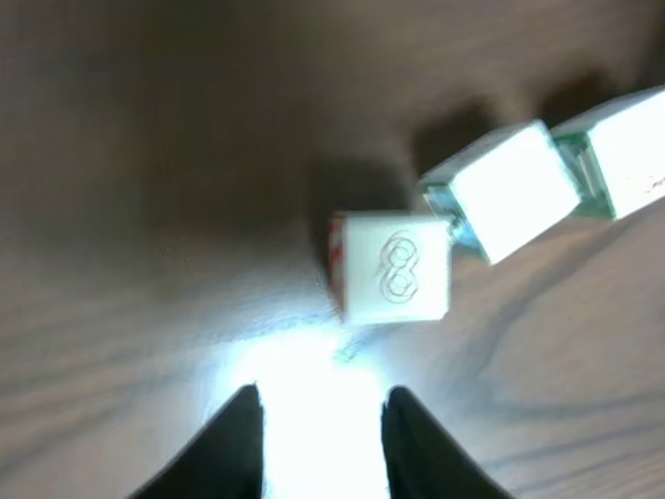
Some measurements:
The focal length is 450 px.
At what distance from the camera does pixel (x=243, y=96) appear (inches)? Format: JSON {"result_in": 5.8}
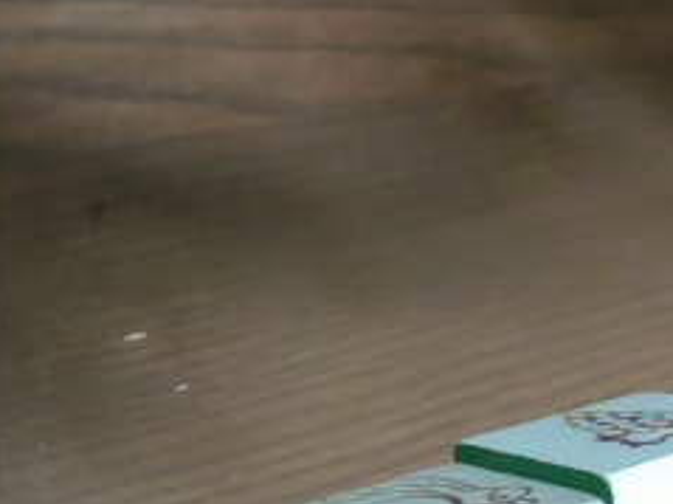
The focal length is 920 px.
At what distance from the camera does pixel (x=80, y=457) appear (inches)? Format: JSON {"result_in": 8.6}
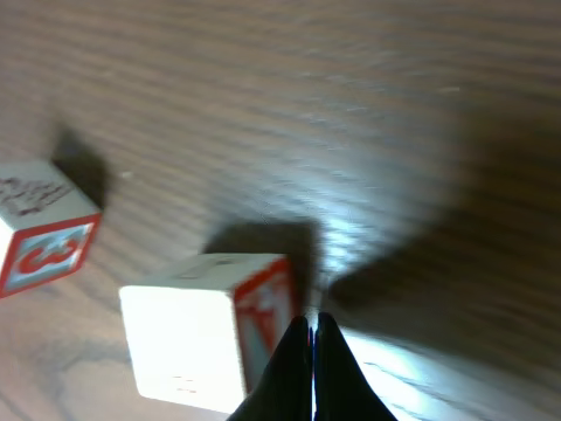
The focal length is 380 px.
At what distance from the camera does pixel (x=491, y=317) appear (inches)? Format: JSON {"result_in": 3.4}
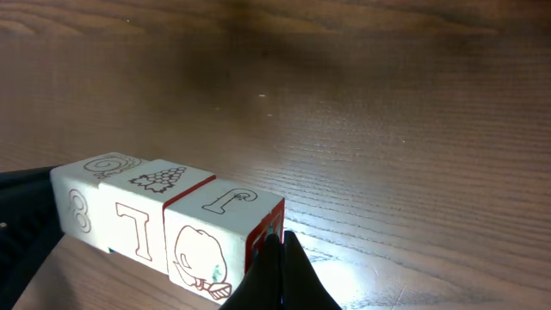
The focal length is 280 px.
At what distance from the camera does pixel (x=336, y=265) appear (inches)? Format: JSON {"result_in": 9.0}
